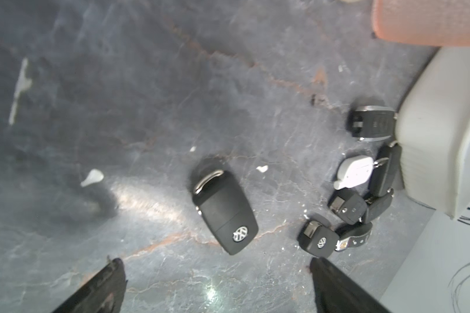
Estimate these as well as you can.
### How far should I advance the hand so its fingertips are level with the black car key at (220, 201)? Roughly is fine. Tell me briefly.
0.04 meters along the approach axis.

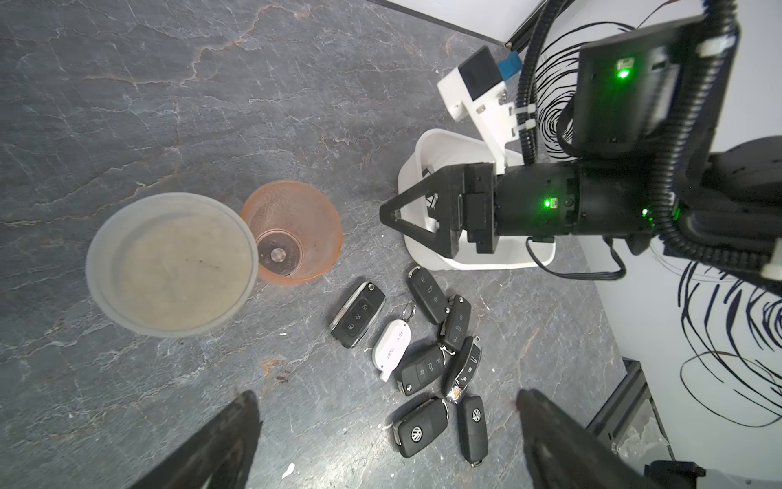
### How far should I advance the hand so its fingertips are level with the black car key at (419, 426)? Roughly is fine. Tell me briefly.
0.11 meters along the approach axis.

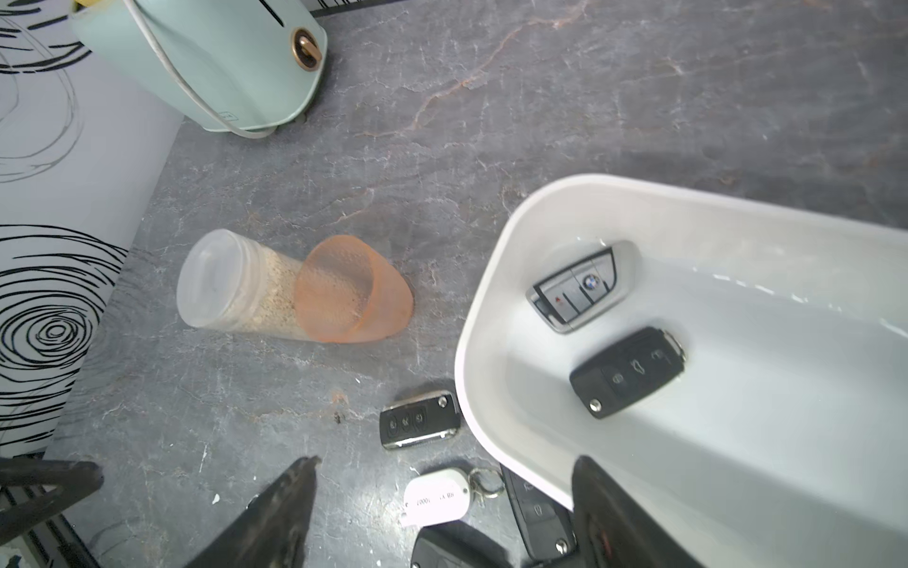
### How far should I advance the hand so its fingertips are level with the black car key at (635, 365)? Roughly is fine. Tell me briefly.
0.09 meters along the approach axis.

